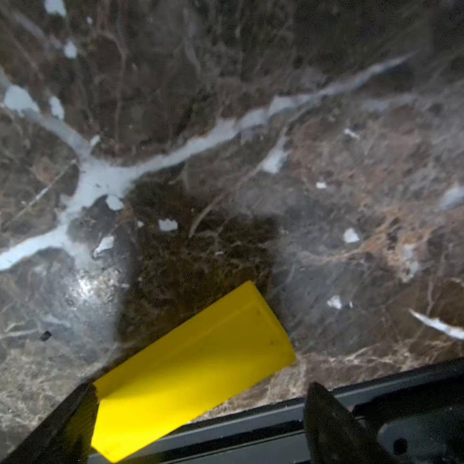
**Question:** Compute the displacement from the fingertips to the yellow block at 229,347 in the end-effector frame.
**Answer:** Right by 9 mm, up by 13 mm and forward by 4 mm

